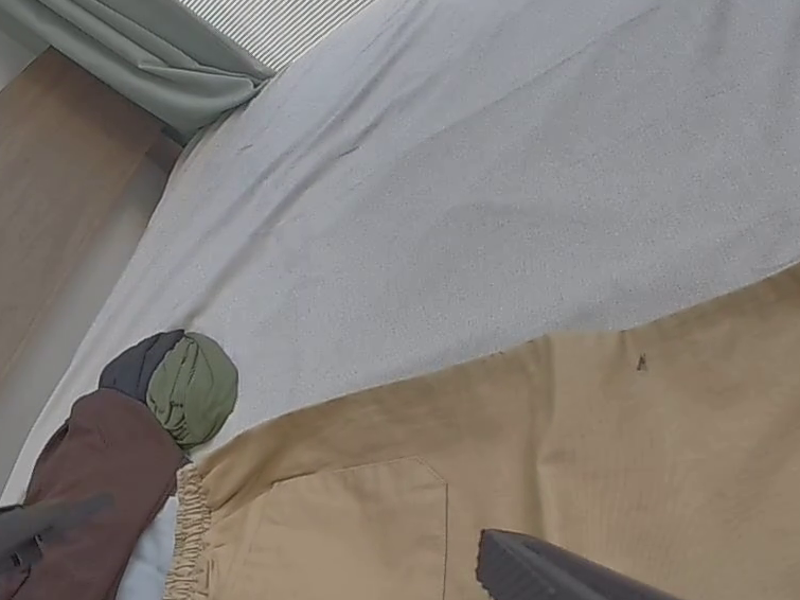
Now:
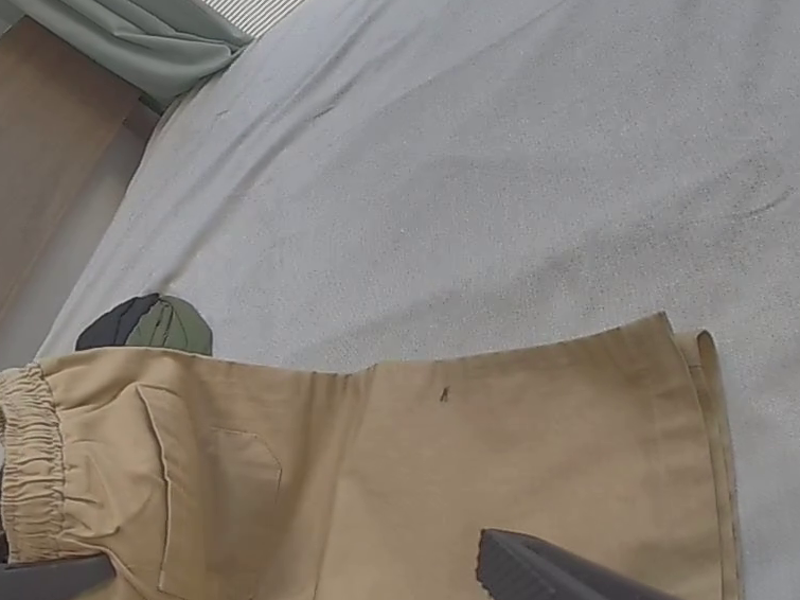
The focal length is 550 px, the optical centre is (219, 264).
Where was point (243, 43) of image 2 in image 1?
[266, 77]
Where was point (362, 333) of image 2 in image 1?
[390, 377]
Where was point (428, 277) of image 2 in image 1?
[455, 323]
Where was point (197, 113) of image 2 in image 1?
[221, 147]
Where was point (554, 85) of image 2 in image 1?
[580, 131]
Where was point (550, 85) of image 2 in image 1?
[576, 131]
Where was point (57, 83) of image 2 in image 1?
[81, 113]
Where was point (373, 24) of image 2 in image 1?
[396, 62]
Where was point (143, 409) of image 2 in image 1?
moved
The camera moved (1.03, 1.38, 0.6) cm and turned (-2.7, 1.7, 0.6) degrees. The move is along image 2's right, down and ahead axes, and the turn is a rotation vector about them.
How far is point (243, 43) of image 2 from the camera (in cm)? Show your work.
In image 1: (266, 77)
Lens distortion: too large to triangulate
Estimated depth ≈ 132.5 cm
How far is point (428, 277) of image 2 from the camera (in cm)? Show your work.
In image 1: (455, 323)
Lens distortion: too large to triangulate
Estimated depth ≈ 37.2 cm
